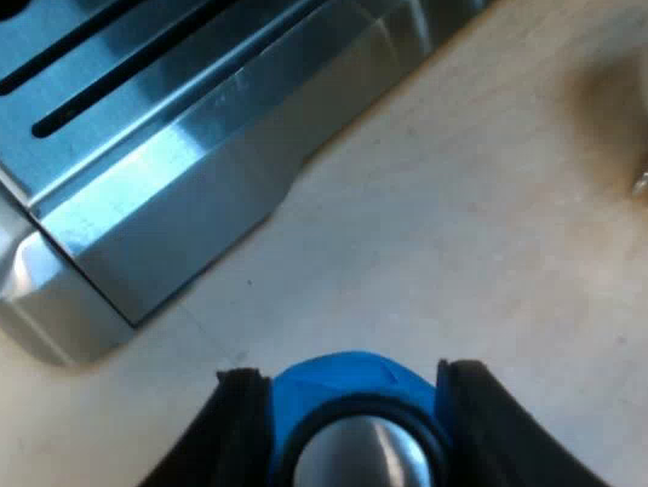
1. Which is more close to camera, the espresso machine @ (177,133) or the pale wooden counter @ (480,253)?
The espresso machine
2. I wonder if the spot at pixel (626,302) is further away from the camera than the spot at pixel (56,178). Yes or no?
Yes
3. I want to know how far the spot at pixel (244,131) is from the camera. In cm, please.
Approx. 18.4 centimetres
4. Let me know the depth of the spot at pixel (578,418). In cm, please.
Approx. 20.9 centimetres
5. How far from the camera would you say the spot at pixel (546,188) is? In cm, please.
Approx. 23.5 centimetres
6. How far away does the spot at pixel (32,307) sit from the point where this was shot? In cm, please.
Approx. 17.0 centimetres
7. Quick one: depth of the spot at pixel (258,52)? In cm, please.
Approx. 18.6 centimetres
